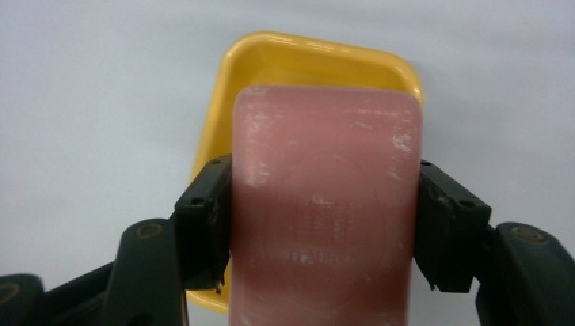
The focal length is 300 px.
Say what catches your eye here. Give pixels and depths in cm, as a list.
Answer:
- pink soap bar (324, 209): 6.9 cm

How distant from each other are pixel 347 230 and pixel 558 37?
17.0 centimetres

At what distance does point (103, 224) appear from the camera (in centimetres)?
18.0

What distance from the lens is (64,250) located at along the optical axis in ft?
0.601

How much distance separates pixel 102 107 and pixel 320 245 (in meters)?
0.178

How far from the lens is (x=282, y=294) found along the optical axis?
0.072m

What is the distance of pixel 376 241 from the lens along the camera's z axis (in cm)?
7.0

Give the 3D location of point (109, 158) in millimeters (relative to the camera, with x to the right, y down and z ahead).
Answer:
(-110, -3, 182)

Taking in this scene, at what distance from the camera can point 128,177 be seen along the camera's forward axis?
0.590 feet

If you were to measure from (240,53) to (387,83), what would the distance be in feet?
0.226

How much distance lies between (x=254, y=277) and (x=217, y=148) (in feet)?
0.255

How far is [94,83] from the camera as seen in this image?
0.612 ft

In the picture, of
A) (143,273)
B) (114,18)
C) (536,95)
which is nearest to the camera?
(143,273)

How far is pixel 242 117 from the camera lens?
7.2cm

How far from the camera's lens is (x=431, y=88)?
6.23 inches

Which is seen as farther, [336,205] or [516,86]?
[516,86]

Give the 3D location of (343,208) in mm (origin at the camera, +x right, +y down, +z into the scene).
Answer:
(13, 11, 69)

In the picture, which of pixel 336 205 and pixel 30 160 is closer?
pixel 336 205
